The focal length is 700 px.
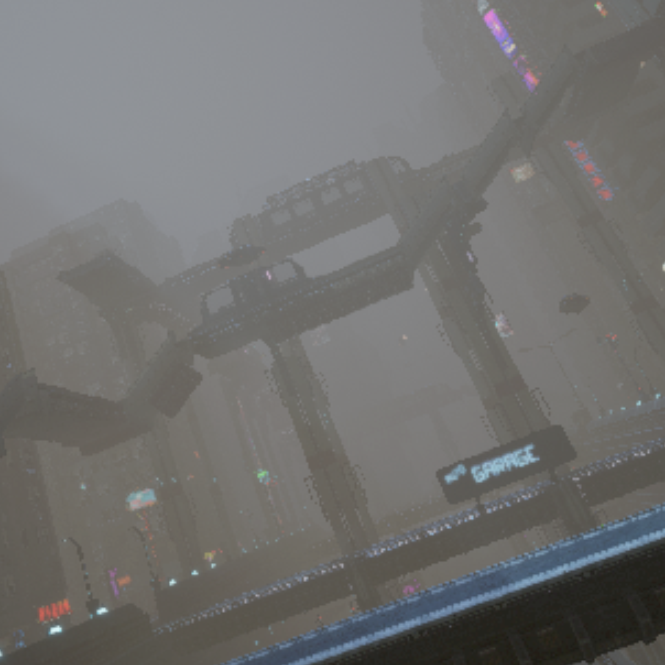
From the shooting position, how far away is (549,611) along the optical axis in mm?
17688

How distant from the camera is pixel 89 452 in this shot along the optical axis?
191 ft

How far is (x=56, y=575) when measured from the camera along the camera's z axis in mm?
55519

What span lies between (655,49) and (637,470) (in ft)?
111

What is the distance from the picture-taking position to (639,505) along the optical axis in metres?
88.1

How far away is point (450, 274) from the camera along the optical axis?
59.9 m

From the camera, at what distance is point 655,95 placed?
70.8 m

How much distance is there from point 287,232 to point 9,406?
40.7m

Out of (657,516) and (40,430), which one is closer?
(657,516)

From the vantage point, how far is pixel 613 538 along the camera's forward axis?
19062 mm

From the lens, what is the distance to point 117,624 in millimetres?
42599

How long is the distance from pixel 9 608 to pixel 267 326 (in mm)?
26503

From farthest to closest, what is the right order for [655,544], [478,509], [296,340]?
[296,340] > [478,509] > [655,544]

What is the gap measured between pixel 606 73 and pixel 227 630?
166 ft

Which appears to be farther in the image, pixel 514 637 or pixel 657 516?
pixel 657 516

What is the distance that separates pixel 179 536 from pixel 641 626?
5746 cm

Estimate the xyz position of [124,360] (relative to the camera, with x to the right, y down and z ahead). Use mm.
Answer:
(-22148, 2490, 72998)

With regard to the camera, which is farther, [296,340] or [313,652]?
[296,340]

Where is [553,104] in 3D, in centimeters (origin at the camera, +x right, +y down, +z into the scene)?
(1768, -1906, 5847)

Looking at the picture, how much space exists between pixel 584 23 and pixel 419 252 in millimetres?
36375

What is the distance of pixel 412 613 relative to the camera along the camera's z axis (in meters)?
18.9

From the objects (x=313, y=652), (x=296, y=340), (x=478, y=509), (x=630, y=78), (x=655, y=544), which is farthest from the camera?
(x=296, y=340)

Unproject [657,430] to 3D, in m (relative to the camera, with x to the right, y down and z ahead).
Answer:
(27.72, 7.56, 69.59)
